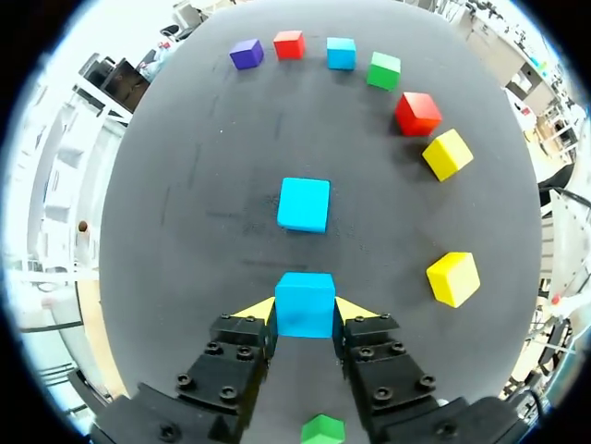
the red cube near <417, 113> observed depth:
12 cm.
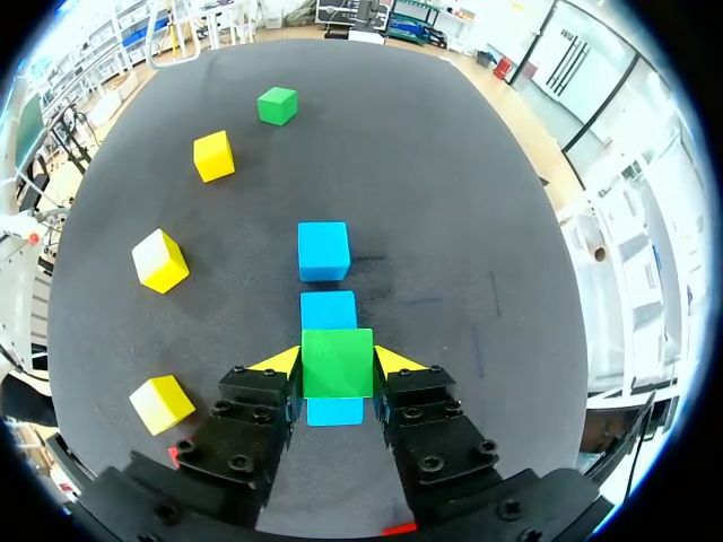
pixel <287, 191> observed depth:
18 cm.
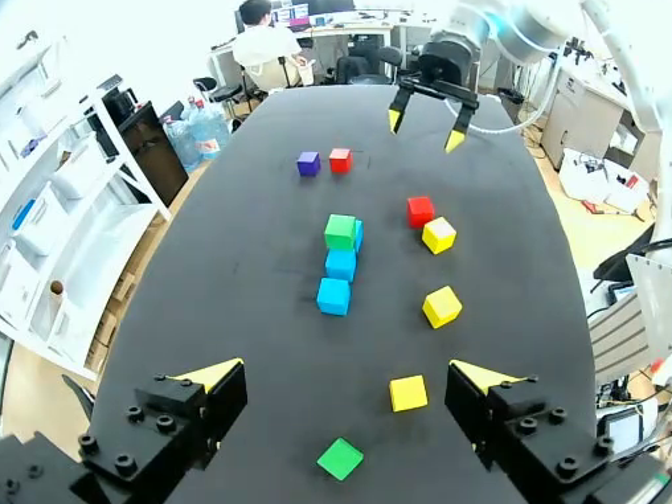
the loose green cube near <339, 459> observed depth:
20 cm.
